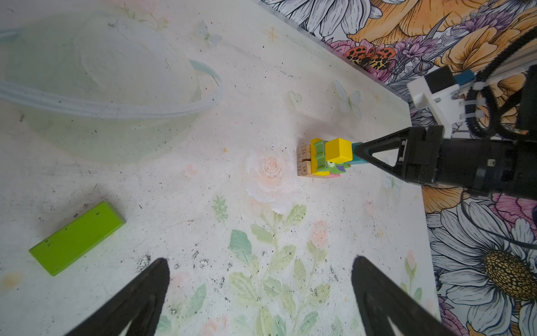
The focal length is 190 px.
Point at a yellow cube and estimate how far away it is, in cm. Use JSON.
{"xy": [338, 148], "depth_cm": 29.3}
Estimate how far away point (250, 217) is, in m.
0.30
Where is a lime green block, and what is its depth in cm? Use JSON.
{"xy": [56, 252], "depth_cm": 16.8}
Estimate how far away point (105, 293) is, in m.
0.20
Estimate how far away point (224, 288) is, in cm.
25.8
